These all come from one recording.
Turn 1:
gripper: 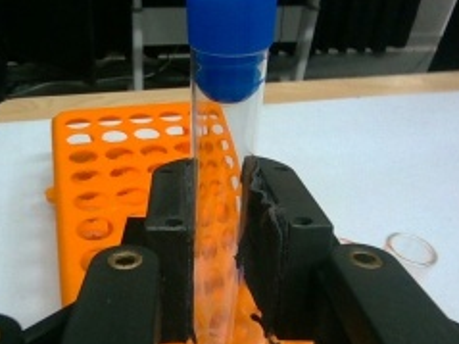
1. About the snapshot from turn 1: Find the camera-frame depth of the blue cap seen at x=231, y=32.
around 0.062 m
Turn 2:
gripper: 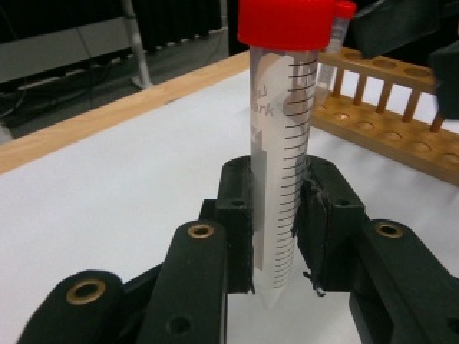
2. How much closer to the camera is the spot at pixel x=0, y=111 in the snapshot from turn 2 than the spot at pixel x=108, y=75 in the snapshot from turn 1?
0.287 m
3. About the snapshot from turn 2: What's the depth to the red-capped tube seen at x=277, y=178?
around 0.082 m
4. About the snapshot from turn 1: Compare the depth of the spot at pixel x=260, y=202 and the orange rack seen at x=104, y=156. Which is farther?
the orange rack seen at x=104, y=156
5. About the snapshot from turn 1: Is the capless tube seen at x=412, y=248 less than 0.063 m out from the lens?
no
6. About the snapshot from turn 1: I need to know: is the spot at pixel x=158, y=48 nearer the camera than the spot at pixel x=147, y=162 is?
no
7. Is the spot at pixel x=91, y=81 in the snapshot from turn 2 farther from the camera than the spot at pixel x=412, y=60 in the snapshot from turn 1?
no
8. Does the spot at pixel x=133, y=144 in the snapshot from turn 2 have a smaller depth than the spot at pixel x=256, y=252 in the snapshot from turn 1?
no
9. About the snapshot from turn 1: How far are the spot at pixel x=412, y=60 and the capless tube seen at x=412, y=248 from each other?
around 2.799 m
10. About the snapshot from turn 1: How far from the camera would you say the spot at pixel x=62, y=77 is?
around 1.838 m
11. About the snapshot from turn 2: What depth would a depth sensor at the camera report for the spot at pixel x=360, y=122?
around 0.343 m
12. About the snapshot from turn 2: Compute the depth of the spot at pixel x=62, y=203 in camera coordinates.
around 0.290 m
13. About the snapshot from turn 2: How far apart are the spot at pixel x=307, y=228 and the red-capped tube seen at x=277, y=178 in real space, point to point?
around 0.019 m
